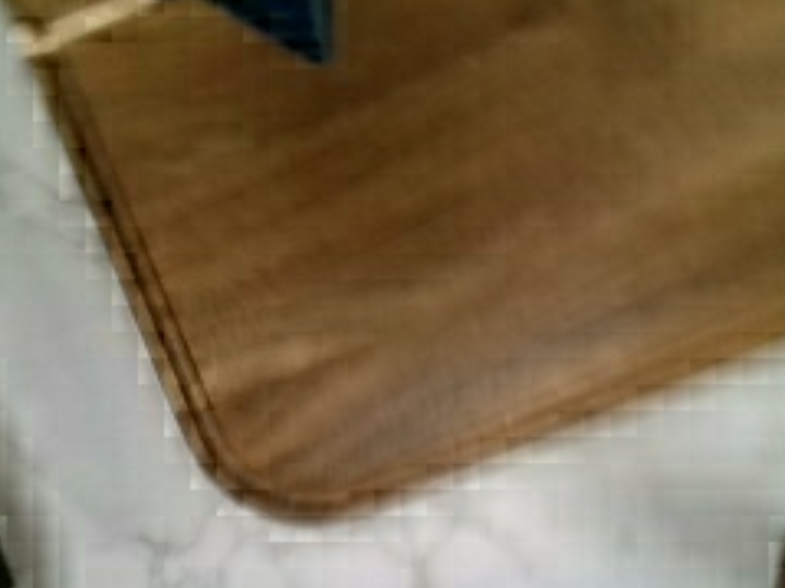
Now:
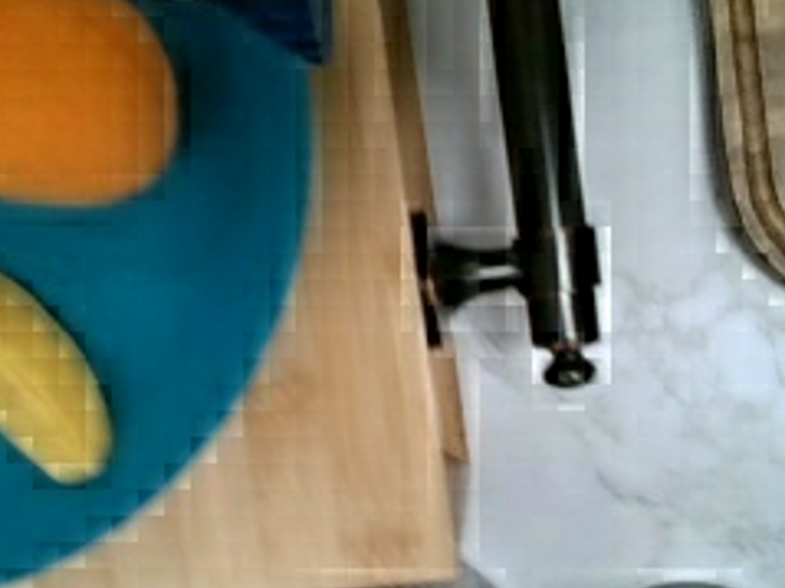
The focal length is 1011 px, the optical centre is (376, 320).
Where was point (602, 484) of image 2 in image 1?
out of view
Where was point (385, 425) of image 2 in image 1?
out of view
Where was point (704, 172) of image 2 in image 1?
[179, 433]
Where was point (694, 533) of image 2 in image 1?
out of view
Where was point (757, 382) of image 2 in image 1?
out of view
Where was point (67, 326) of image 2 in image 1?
out of view
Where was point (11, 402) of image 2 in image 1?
out of view
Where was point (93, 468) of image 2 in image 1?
out of view
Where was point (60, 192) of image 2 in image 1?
out of view
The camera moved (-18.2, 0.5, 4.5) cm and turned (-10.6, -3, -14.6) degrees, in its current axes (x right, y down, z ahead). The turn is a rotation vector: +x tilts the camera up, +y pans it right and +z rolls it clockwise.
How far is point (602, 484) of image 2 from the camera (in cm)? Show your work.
In image 1: out of view, so can't triangulate
Depth by eye ≈ 39.8 cm
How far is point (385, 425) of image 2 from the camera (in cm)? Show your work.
In image 1: out of view, so can't triangulate
Depth by eye ≈ 27.4 cm
